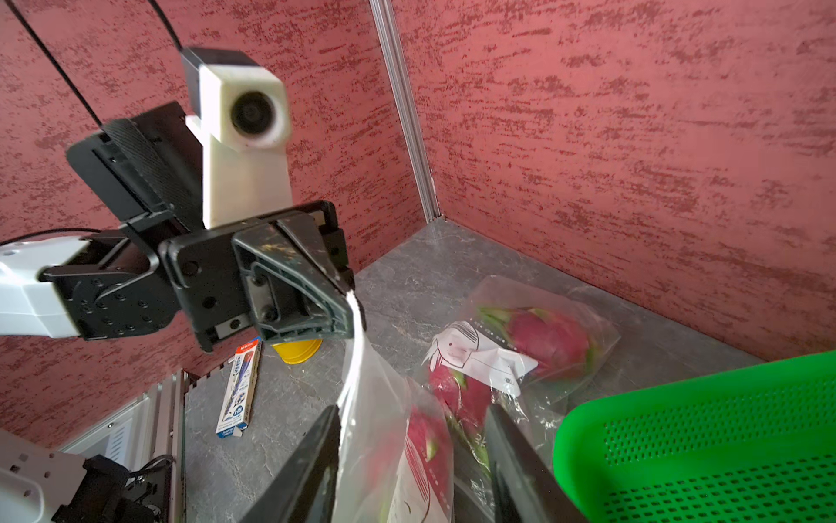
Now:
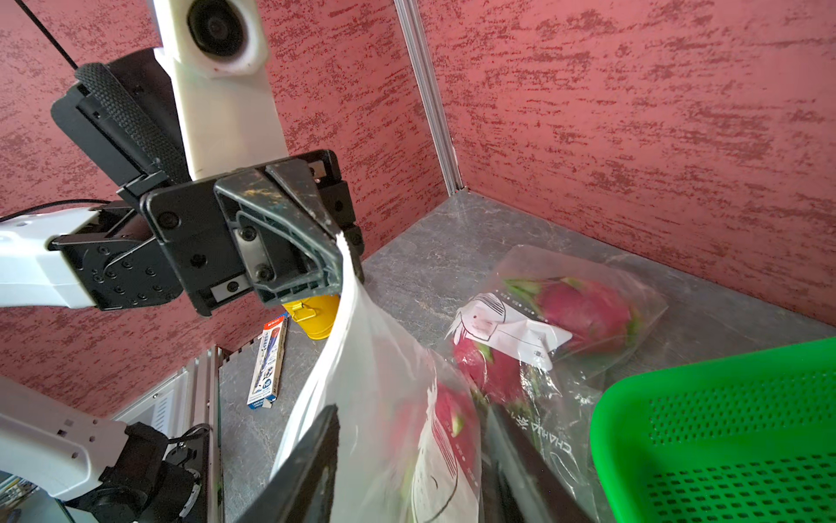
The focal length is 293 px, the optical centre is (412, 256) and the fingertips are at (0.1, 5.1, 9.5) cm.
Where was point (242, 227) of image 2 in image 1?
[255, 275]
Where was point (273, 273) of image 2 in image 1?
[277, 315]
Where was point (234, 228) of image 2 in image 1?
[246, 274]
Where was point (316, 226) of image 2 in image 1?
[328, 282]
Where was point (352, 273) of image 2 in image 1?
[360, 326]
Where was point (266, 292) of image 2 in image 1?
[269, 331]
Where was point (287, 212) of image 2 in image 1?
[301, 267]
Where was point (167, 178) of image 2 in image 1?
[172, 217]
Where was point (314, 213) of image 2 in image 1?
[324, 269]
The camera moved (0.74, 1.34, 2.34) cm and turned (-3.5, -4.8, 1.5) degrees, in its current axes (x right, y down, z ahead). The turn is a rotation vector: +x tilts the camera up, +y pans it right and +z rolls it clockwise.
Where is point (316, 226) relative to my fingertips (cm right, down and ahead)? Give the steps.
Same point in image 1: (328, 282)
Lens distortion: small, but non-square pixels can throw off triangulation
Depth ≈ 11.8 cm
Right of the camera = (x − centre x) × depth / focal length = (316 − 412) × 11.8 / 293 = -3.9 cm
Down from the camera = (y − centre y) × depth / focal length = (226 − 256) × 11.8 / 293 = -1.2 cm
Offset = (right, down, depth) − fingertips = (-3.9, -1.2, 11.8) − (0.1, 5.1, 9.5) = (-4.0, -6.3, 2.3) cm
Would the fingertips close on that exact spot? no
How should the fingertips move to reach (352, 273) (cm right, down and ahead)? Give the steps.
Same point in image 1: (360, 326)
Lens distortion: small, but non-square pixels can throw off triangulation
Depth ≈ 10.5 cm
Right of the camera = (x − centre x) × depth / focal length = (352 − 412) × 10.5 / 293 = -2.2 cm
Down from the camera = (y − centre y) × depth / focal length = (273 − 256) × 10.5 / 293 = 0.6 cm
Offset = (right, down, depth) − fingertips = (-2.2, 0.6, 10.5) − (0.1, 5.1, 9.5) = (-2.3, -4.5, 1.0) cm
Would the fingertips close on that exact spot? no
